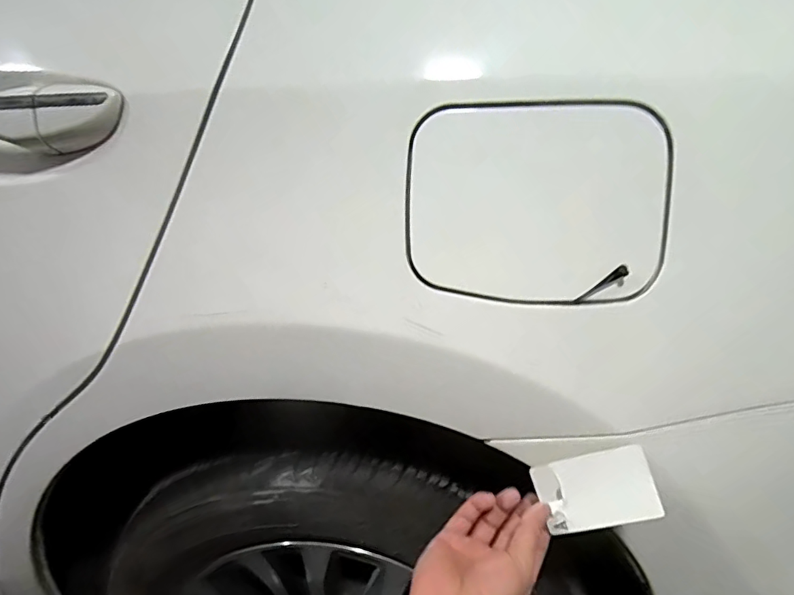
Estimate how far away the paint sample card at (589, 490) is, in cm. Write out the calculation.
Edges: (540, 499), (651, 473)
Physical size ≈ 8.9 cm
Size in pixels = √((651 - 540)² + (499 - 473)²) = 114 px
Focal length ≈ 500 px
Distance = focal length × physical size / size in pixels = 500 × 8.9 / 114 = 39.0 cm
